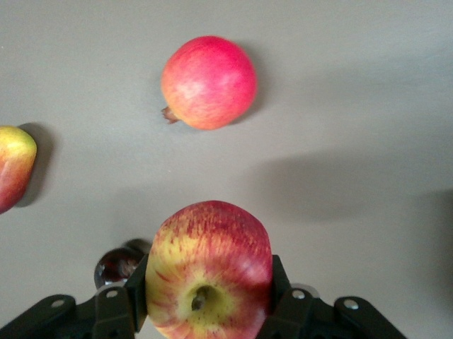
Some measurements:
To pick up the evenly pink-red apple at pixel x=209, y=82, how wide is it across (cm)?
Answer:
about 7.7 centimeters
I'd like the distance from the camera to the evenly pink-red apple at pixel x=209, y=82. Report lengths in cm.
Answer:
about 20.0 centimeters
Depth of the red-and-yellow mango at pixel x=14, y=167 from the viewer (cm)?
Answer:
about 28.8 centimeters
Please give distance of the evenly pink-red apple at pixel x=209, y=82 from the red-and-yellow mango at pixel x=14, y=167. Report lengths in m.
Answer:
about 0.238 meters
